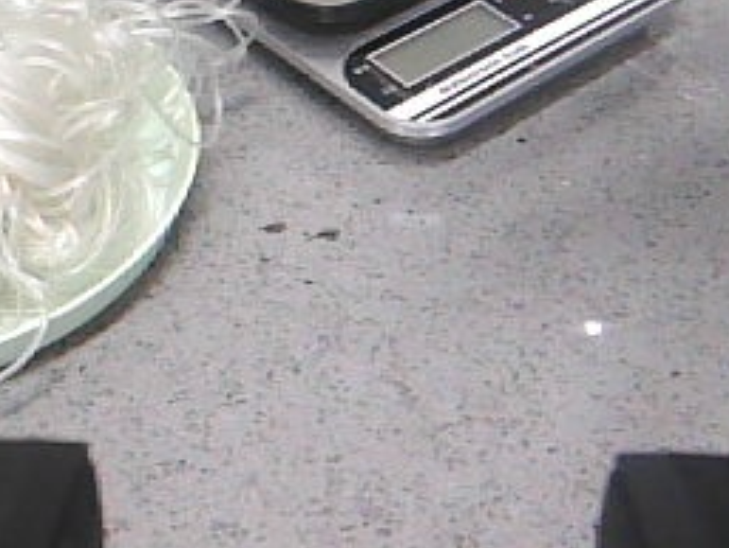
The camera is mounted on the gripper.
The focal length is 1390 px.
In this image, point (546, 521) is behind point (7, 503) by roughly 260 mm.
